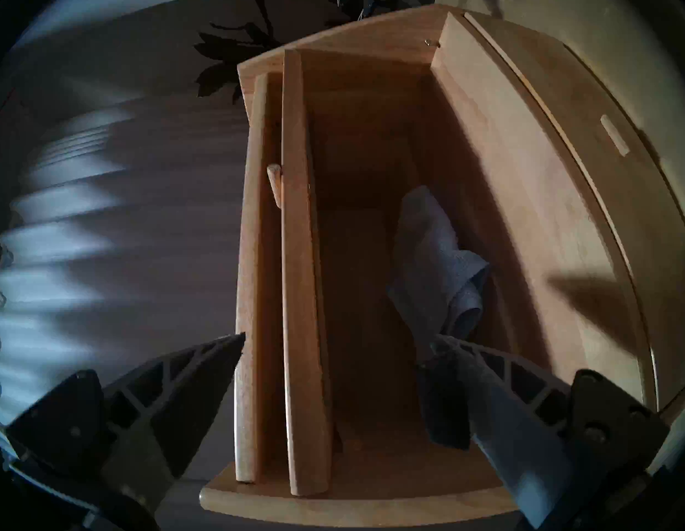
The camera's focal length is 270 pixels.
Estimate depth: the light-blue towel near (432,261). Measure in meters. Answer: 0.255m.
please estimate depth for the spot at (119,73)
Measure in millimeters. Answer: 1229mm.
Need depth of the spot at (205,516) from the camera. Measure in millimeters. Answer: 682mm.
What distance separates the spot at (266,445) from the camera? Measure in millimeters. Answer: 150mm.
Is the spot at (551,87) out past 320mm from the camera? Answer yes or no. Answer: No.
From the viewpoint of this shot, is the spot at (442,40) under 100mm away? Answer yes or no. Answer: No.
